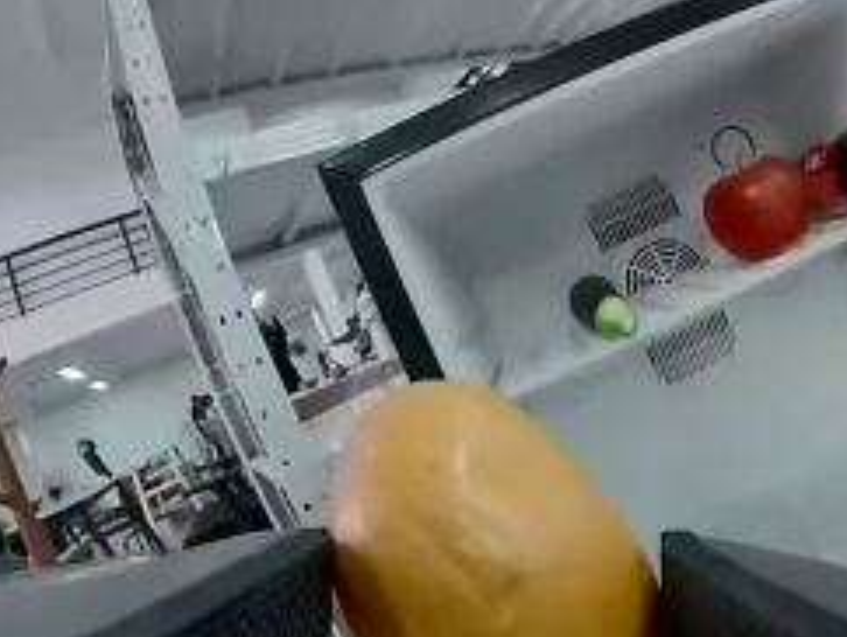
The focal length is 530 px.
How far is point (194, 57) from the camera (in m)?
1.020
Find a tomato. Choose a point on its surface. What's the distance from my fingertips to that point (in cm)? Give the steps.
Where the fingertips would meet: pixel (460, 524), depth ≈ 10.7 cm
Tomato: pixel (757, 208), depth ≈ 34.7 cm
Forward = object depth − fingertip depth = 34.7 − 10.7 = 24.0 cm
Right of the fingertips ≈ 19.3 cm
Down from the fingertips ≈ -10.0 cm
Distance = √(forward² + right² + down²) = √(24.0² + 19.3² + (-10.0)²) = 32.4 cm
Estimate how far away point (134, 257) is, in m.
5.209
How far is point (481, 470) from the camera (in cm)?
10.4
